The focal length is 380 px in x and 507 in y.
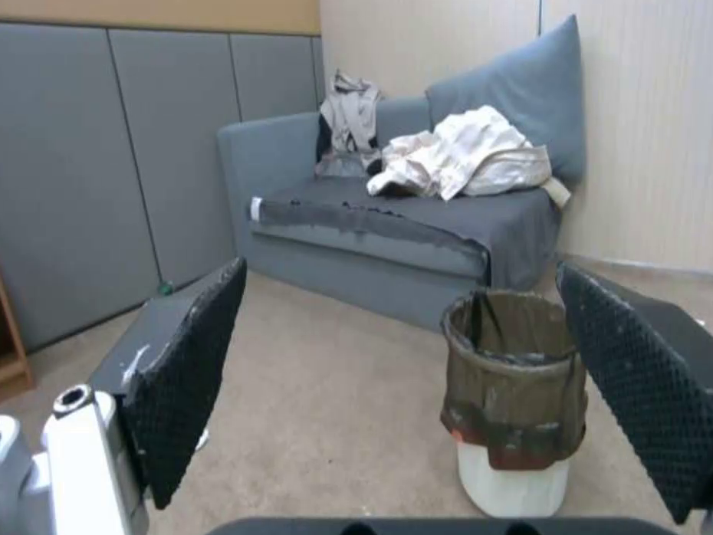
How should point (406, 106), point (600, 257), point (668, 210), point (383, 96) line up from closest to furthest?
1. point (668, 210)
2. point (600, 257)
3. point (406, 106)
4. point (383, 96)

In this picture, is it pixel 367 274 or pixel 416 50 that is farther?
pixel 416 50

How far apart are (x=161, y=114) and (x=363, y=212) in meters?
1.090

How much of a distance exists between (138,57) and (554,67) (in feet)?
5.575

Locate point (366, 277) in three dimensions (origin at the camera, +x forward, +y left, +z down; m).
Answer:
(1.385, -0.040, 0.028)

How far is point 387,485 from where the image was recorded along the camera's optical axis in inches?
29.73

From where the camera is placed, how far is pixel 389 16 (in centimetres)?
194.4

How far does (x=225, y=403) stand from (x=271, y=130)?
121.2cm

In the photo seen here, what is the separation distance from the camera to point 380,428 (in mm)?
893

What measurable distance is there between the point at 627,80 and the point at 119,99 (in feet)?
6.584

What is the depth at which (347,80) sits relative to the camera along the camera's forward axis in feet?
6.857

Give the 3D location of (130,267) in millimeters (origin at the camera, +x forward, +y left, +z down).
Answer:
(1736, 1034, 0)

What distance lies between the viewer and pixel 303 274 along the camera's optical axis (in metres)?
1.664

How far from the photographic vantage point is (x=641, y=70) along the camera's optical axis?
1.320m

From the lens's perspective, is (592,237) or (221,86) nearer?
(592,237)

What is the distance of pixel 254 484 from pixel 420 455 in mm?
358

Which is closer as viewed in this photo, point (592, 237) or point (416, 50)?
point (592, 237)

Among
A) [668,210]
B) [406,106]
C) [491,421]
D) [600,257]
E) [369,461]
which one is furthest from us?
[406,106]

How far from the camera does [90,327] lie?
1.654 metres

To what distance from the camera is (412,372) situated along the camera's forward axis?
1073 mm

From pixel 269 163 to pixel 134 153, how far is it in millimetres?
605

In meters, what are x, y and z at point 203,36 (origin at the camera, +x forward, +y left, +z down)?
(1.823, 0.733, -0.832)

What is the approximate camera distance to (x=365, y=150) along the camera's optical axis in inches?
77.54
